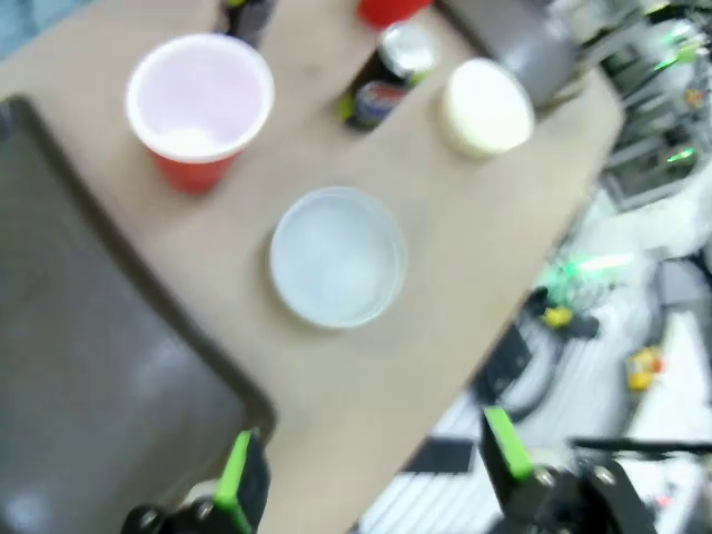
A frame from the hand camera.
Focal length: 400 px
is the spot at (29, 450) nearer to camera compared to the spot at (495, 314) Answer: yes
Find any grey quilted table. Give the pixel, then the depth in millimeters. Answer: not found
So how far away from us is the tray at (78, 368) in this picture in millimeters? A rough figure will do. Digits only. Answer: 261
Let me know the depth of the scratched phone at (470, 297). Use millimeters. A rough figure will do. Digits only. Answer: not visible
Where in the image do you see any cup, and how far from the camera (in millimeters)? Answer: (201, 106), 302mm
